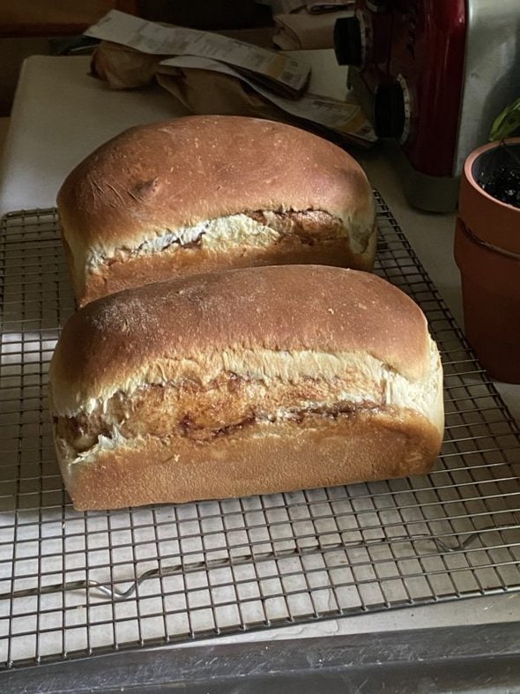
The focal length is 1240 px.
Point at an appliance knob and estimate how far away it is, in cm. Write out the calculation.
Position in the image: (390, 110)
Edge pixels: (389, 137), (390, 83)
Span in pixels = √((390 - 389)² + (137 - 83)²) = 54 px
Actual span ≈ 4.1 cm
Distance = focal length · actual span / span in pixels = 1240 · 4.1 / 54 = 94.1 cm
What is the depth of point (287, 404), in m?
0.699
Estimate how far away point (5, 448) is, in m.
0.744
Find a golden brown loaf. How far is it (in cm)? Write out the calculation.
Position in the image: (245, 387)
Edge pixels: (52, 406), (441, 369)
Span in pixels = √((441 - 52)² + (406 - 369)²) = 391 px
Actual span ≈ 22.2 cm
Distance = focal length · actual span / span in pixels = 1240 · 22.2 / 391 = 70.4 cm
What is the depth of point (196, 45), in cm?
115.3
